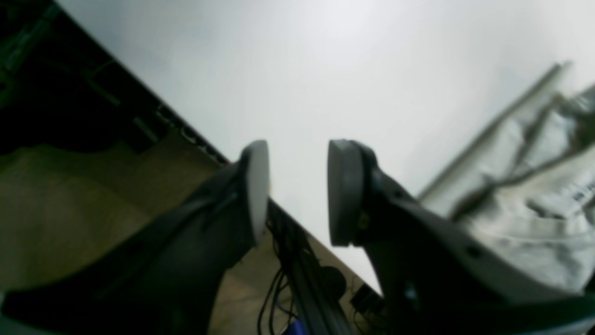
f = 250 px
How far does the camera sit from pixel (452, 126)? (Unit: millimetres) 193 mm.
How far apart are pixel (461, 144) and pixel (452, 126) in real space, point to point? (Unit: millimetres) 19 mm.
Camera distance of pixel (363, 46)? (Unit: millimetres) 159 mm.
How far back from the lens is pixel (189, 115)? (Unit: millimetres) 146 mm.
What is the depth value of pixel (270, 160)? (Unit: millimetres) 166 mm.
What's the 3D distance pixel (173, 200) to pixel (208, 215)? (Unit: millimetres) 913 mm.
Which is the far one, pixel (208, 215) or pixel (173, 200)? Pixel (173, 200).
